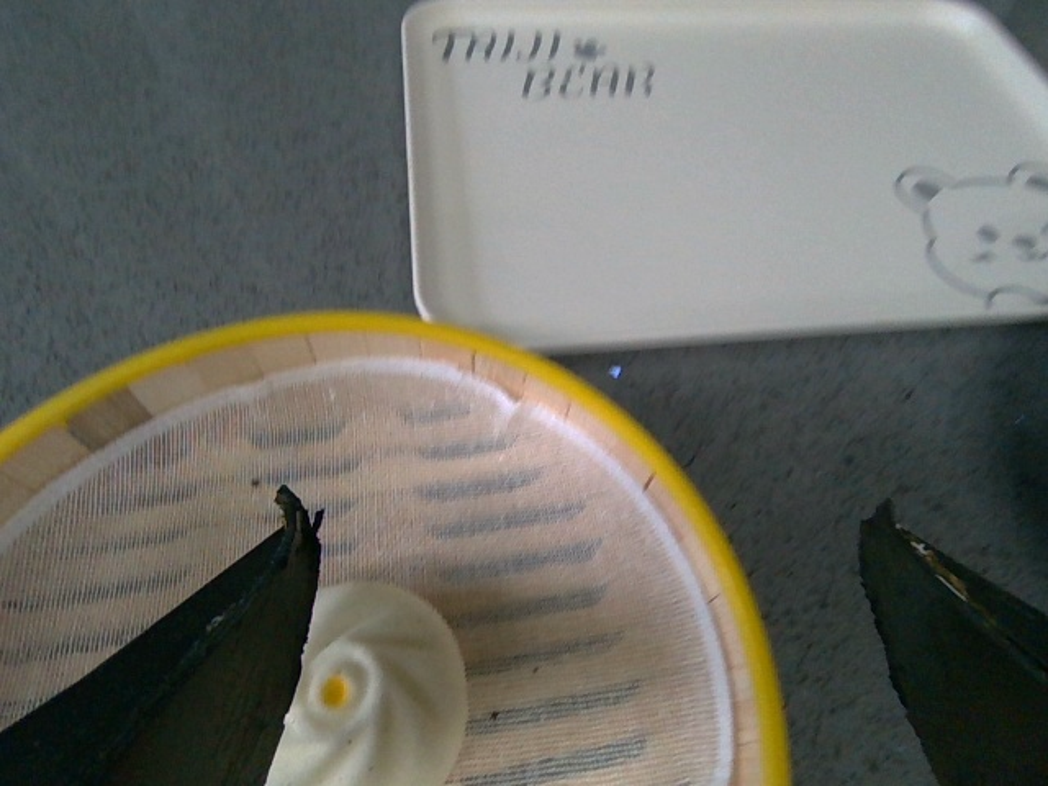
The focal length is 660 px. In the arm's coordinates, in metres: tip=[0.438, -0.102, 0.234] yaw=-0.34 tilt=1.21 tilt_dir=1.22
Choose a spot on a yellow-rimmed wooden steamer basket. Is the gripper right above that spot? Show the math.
Yellow-rimmed wooden steamer basket: at (482, 483)
Spot straight below the gripper: (538, 710)
Error right in the picture ~ -0.018 m
Error up in the picture ~ 0.066 m
Picture right, in the arm's axes = (cos(yaw), sin(yaw)) = (cos(-0.34), sin(-0.34)) = (0.943, -0.333)
Picture up, in the arm's axes = (-sin(yaw), cos(yaw)) = (0.333, 0.943)
Move = error right * picture right + error up * picture up = -0.018 * (0.943, -0.333) + 0.066 * (0.333, 0.943) = (0.005, 0.068) m
Target = tip + move = (0.438, -0.102) + (0.005, 0.068) = (0.443, -0.034) m
Distance to move = sqrt(0.005**2 + 0.068**2) = 0.068 m
Lined up (within 0.02 m)? 0.068 >= 0.02, so no
